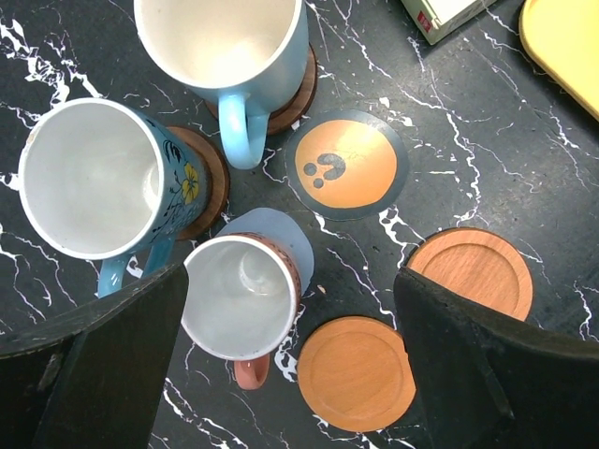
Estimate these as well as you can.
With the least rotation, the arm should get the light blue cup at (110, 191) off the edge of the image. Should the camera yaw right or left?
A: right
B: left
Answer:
A
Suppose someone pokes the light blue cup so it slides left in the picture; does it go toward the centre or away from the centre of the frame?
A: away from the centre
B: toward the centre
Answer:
A
